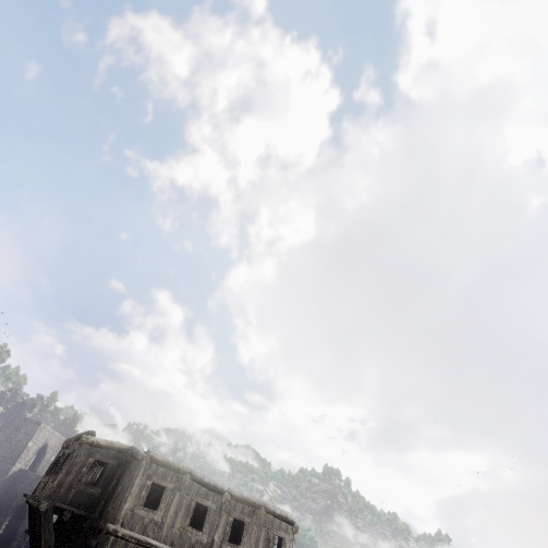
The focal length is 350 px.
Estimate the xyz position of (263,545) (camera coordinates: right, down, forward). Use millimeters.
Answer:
(-683, 12895, 17245)

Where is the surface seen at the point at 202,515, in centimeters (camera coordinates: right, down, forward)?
(-346, 1112, 1640)

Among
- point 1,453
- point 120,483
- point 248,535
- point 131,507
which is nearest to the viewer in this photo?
point 131,507

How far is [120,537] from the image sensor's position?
44.8 feet

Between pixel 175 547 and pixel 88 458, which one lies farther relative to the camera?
pixel 88 458

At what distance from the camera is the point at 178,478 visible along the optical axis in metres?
15.9

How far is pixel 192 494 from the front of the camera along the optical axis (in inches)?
637

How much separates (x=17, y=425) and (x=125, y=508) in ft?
113

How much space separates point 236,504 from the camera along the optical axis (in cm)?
1727

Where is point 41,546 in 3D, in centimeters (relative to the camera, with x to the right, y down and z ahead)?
(-944, 1092, 1386)

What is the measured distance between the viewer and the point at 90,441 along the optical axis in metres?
16.2

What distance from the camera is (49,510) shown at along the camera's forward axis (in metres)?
14.3

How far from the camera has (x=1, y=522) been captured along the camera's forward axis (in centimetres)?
3351

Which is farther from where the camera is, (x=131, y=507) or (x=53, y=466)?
(x=53, y=466)

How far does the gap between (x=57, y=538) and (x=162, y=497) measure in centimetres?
744

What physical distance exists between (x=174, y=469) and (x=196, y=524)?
3.92 metres

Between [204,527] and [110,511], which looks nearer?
[110,511]

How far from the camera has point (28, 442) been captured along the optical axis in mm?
37090

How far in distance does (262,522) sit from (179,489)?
15.5 feet

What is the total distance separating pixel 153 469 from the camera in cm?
1553

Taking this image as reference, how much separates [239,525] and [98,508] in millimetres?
7418

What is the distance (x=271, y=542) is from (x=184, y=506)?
646 centimetres

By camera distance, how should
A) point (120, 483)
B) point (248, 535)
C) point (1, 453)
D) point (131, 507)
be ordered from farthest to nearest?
point (1, 453) → point (248, 535) → point (120, 483) → point (131, 507)
